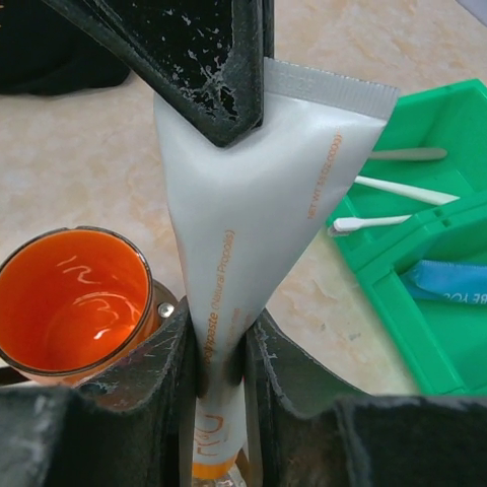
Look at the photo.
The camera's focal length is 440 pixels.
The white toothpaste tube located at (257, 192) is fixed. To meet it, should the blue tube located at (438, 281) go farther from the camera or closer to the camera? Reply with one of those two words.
closer
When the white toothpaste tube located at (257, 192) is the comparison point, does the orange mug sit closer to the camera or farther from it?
farther
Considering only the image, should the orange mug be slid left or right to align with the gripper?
right
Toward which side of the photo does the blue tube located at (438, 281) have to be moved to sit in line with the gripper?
left
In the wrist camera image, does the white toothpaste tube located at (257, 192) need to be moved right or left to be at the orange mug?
left
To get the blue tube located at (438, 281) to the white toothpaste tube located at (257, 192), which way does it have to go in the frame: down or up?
up
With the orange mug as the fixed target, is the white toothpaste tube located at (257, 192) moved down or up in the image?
down
